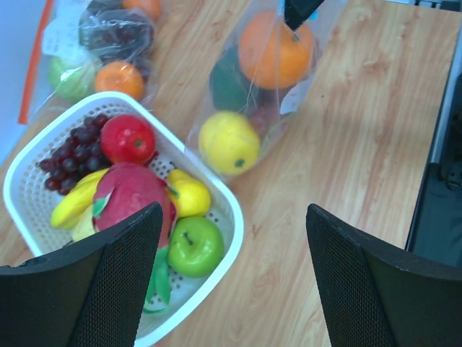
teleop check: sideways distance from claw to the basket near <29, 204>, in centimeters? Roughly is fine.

Left: 32 centimeters.

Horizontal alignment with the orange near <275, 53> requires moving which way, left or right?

Right.

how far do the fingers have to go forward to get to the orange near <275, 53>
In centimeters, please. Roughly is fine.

Around 17 centimeters.

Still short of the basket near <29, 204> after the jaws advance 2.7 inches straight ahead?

Yep.

